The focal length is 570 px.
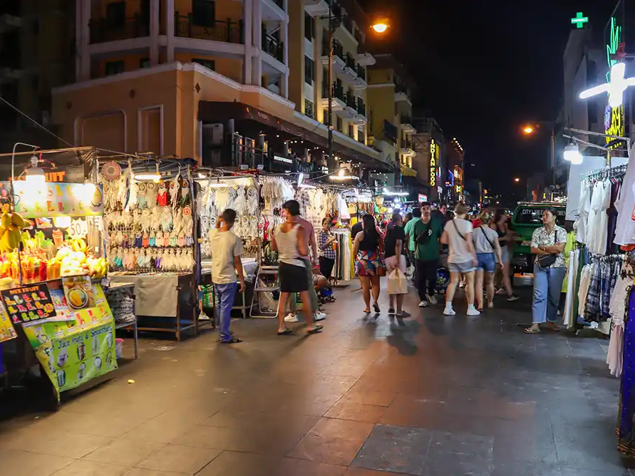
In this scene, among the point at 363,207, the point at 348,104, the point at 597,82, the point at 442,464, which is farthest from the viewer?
the point at 348,104

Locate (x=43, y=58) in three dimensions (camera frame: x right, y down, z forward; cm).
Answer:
(-1188, -779, 2471)

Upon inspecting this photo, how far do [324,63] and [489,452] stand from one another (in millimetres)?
31328

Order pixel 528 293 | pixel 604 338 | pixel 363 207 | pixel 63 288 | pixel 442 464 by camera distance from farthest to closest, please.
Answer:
pixel 363 207 > pixel 528 293 > pixel 604 338 > pixel 63 288 > pixel 442 464

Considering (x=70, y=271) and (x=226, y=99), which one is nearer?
(x=70, y=271)

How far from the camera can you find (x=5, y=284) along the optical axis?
18.9ft

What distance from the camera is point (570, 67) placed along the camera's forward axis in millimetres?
42676

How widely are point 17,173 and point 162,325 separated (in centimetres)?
326

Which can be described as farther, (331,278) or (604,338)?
(331,278)

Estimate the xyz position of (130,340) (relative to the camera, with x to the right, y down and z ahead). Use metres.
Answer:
(-2.80, 1.55, 8.57)

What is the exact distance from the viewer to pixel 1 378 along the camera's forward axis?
225 inches

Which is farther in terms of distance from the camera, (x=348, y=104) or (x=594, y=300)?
(x=348, y=104)

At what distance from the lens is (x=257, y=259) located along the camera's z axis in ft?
36.4

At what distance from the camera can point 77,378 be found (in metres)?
5.84

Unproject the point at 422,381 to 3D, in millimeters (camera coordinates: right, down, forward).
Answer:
(1144, 1568, 6251)

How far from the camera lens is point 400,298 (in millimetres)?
10303

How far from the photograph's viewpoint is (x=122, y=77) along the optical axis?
20.8m

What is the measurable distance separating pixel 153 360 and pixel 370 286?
4755mm

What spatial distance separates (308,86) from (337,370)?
84.5 ft

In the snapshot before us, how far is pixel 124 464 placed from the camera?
13.9 feet

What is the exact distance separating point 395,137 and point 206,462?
1857 inches

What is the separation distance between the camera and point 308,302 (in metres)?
8.97

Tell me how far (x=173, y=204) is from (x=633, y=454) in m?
6.97
